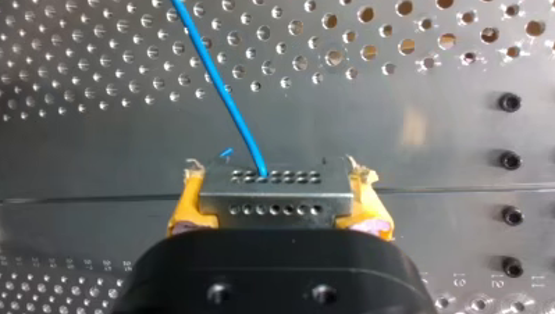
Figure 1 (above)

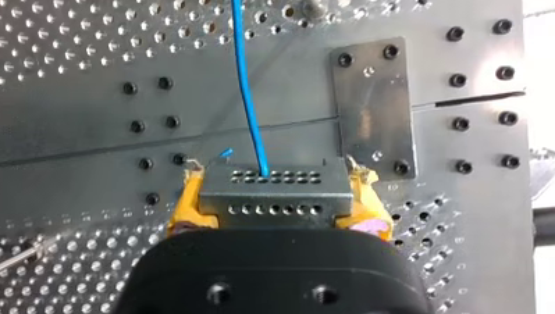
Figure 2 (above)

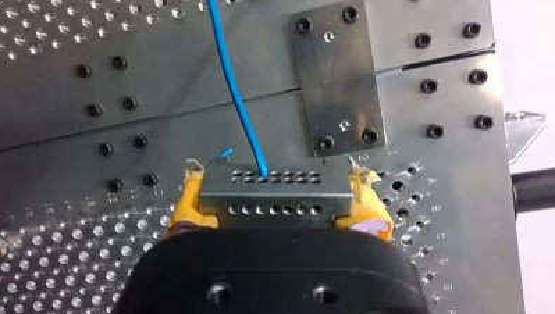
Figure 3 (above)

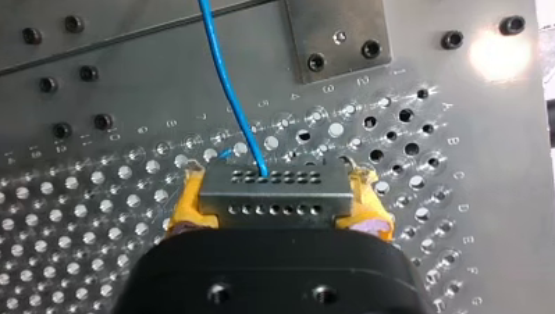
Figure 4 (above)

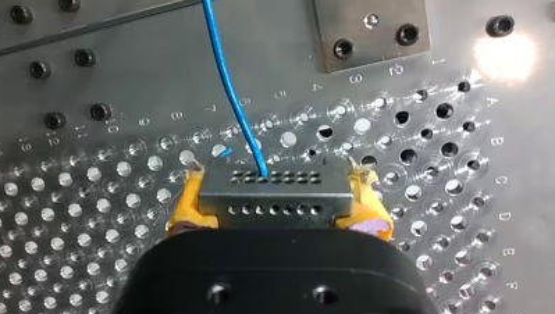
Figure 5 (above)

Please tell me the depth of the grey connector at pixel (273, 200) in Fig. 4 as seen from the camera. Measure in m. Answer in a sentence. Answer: I'd estimate 0.118 m.
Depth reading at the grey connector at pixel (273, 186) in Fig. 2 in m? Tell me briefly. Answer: Maybe 0.121 m.
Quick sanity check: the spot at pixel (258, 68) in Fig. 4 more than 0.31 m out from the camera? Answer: No.
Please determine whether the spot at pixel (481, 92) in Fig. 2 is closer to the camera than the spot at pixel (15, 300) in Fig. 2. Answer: Yes.
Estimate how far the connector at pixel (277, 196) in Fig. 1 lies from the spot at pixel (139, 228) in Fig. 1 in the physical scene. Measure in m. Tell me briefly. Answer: Estimated: 0.230 m.
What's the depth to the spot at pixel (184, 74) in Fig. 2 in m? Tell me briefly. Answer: Looks like 0.325 m.
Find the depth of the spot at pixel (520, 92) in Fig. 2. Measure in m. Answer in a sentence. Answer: It's about 0.286 m away.
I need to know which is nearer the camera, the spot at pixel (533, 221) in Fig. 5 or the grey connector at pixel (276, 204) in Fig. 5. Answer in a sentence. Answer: It looks like the grey connector at pixel (276, 204) in Fig. 5 is nearer.
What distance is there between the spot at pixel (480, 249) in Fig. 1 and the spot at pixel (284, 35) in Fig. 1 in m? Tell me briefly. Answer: approx 0.166 m
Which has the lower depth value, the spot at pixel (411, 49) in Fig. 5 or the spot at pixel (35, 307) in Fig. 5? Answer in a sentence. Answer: That's the spot at pixel (411, 49) in Fig. 5.
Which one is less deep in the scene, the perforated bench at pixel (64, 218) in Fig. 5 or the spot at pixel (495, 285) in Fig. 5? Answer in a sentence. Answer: The spot at pixel (495, 285) in Fig. 5 is closer to the camera.
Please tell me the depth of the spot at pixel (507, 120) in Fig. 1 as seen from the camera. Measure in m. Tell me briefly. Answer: 0.218 m, roughly.
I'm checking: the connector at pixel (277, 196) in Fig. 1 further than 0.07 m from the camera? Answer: Yes.
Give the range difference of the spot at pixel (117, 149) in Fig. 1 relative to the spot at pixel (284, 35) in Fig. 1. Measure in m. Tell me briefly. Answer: About 0.060 m.
